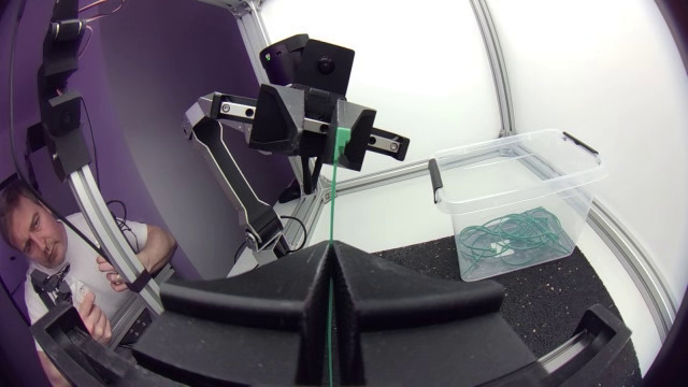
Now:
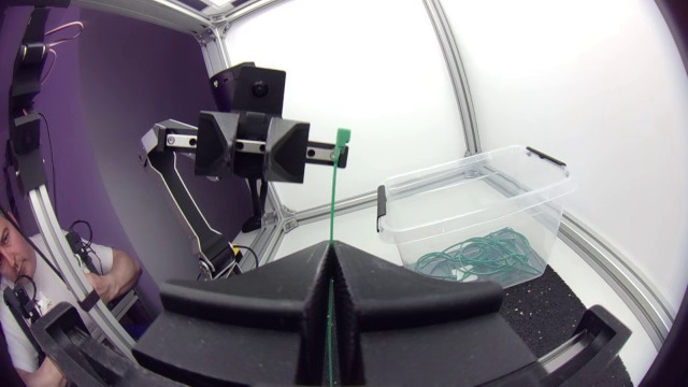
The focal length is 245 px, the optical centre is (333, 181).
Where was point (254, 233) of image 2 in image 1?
[293, 203]
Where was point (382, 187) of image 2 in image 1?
[433, 161]
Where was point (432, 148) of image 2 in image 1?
[469, 125]
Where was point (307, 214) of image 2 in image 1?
[347, 185]
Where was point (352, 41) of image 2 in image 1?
[391, 16]
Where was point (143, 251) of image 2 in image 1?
[176, 222]
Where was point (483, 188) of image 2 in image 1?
[519, 168]
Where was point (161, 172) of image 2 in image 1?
[207, 145]
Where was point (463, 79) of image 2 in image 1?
[500, 59]
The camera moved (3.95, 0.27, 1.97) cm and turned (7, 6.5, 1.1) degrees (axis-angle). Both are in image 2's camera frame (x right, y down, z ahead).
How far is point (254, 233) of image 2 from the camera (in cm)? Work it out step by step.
In image 1: (293, 203)
Lens distortion: small
With the camera's turn undone = (293, 203) rotated by (-7, -6.5, -1.1) degrees = (263, 236)
Disparity in x = 263 − 254 = 9 px, too small to triangulate
Depth by eye ≈ 86.9 cm
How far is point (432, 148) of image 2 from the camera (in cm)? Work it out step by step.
In image 1: (469, 125)
Lens distortion: too large to triangulate
Depth by eye ≈ 76.5 cm
